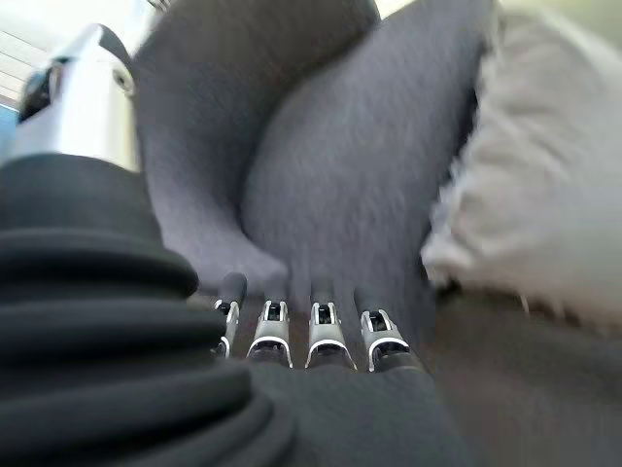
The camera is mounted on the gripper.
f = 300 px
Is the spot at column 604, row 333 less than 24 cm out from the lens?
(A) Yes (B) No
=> (B)
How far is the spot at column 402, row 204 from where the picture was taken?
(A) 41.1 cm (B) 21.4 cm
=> (A)
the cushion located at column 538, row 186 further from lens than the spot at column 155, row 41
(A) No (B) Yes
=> (A)
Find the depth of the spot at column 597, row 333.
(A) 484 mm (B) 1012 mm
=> (A)
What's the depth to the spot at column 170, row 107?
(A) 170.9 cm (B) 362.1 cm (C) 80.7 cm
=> (C)
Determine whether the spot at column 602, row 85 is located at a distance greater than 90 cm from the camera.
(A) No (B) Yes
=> (A)
